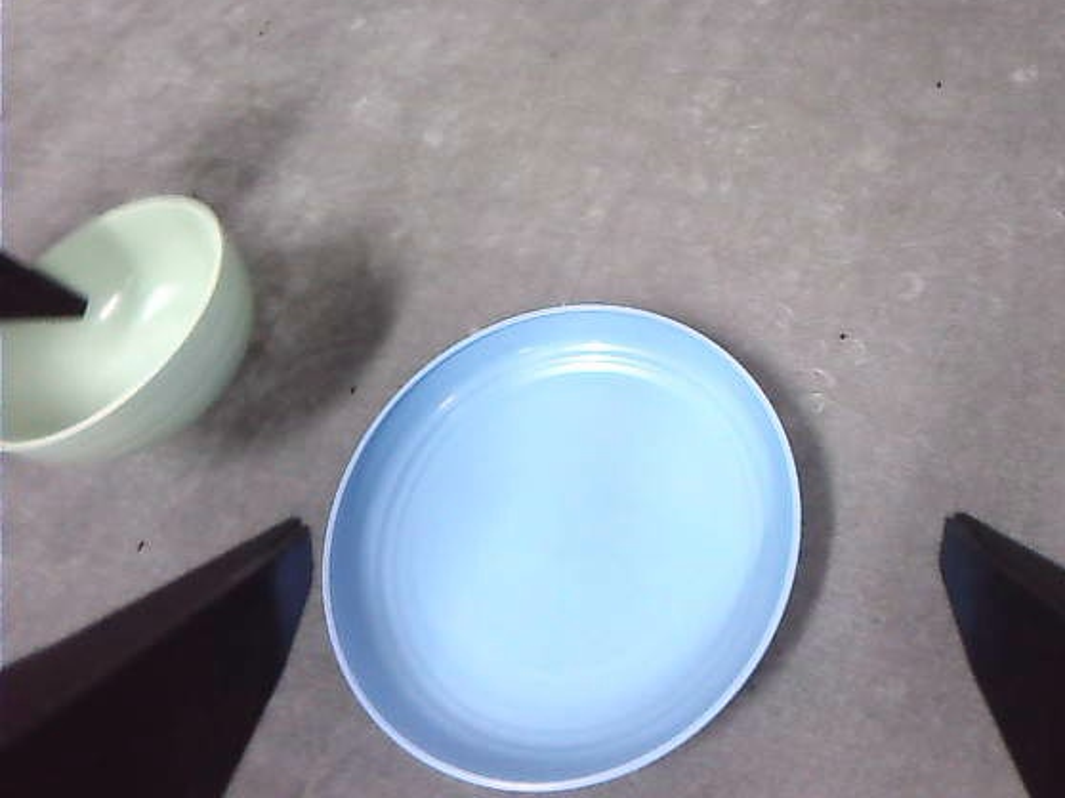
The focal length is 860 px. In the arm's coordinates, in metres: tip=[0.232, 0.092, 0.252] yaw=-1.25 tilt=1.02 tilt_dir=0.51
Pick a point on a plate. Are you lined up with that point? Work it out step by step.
Plate: at (563, 543)
Spot straight below the gripper: (805, 789)
Offset right in the picture: about -0.091 m
Offset up in the picture: about 0.094 m
Picture right, in the arm's axes = (cos(yaw), sin(yaw)) = (cos(-1.25), sin(-1.25)) = (0.315, -0.949)
Picture up, in the arm's axes = (-sin(yaw), cos(yaw)) = (0.949, 0.315)
Move = offset right * picture right + offset up * picture up = -0.091 * (0.315, -0.949) + 0.094 * (0.949, 0.315) = (0.061, 0.116) m
Target = tip + move = (0.232, 0.092) + (0.061, 0.116) = (0.293, 0.208) m
Distance to move = sqrt(0.061^2 + 0.116^2) = 0.131 m
Lined up (within 0.02 m)? 0.131 >= 0.02, so no
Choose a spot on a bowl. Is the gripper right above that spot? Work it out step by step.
Bowl: at (126, 331)
Spot straight below the gripper: (805, 789)
Offset right in the picture: about -0.304 m
Offset up in the picture: about 0.202 m
Picture right, in the arm's axes = (cos(yaw), sin(yaw)) = (cos(-1.25), sin(-1.25)) = (0.315, -0.949)
Picture up, in the arm's axes = (-sin(yaw), cos(yaw)) = (0.949, 0.315)
Move = offset right * picture right + offset up * picture up = -0.304 * (0.315, -0.949) + 0.202 * (0.949, 0.315) = (0.096, 0.352) m
Target = tip + move = (0.232, 0.092) + (0.096, 0.352) = (0.328, 0.444) m
Distance to move = sqrt(0.096^2 + 0.352^2) = 0.365 m
Lined up (within 0.02 m)? 0.365 >= 0.02, so no
